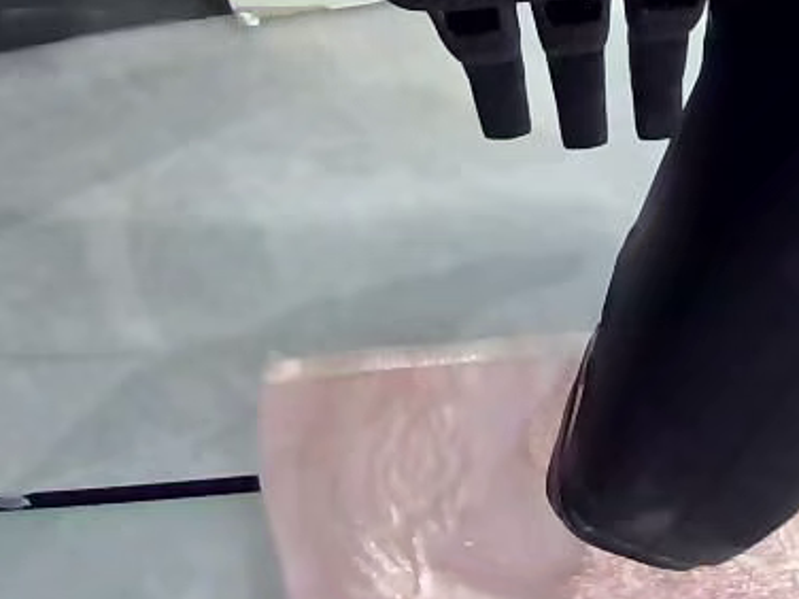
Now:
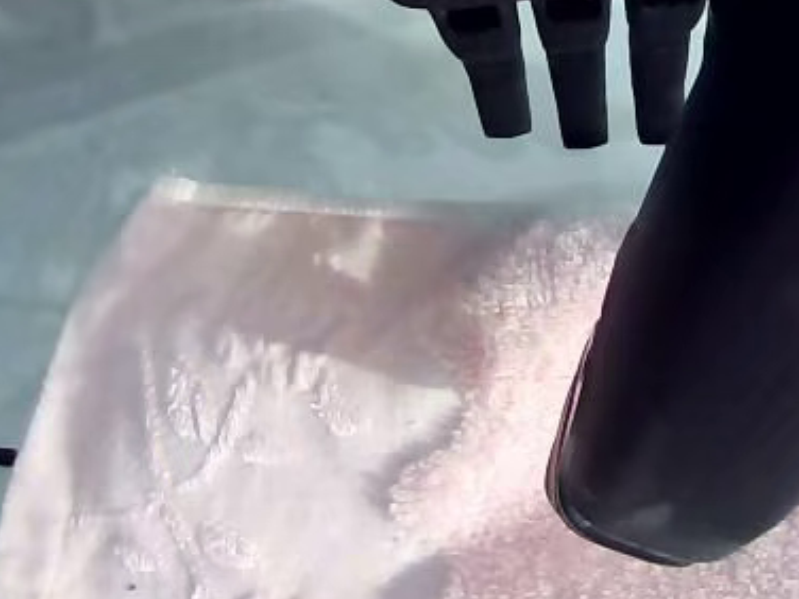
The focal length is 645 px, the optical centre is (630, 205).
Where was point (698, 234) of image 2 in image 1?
on the gripper
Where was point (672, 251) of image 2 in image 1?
on the gripper
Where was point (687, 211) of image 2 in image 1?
on the gripper
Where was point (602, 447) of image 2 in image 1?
on the gripper
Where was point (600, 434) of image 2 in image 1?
on the gripper
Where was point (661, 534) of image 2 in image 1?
on the gripper
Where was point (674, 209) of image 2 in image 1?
on the gripper
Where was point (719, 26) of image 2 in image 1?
on the gripper
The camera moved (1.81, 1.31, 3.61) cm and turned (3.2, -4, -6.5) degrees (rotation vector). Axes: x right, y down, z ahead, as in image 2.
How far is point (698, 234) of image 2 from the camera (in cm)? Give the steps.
In image 1: it moves with the camera, so can't triangulate
Depth by eye ≈ 5.2 cm
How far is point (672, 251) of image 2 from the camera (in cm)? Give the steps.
In image 1: it moves with the camera, so can't triangulate
Depth by eye ≈ 5.4 cm
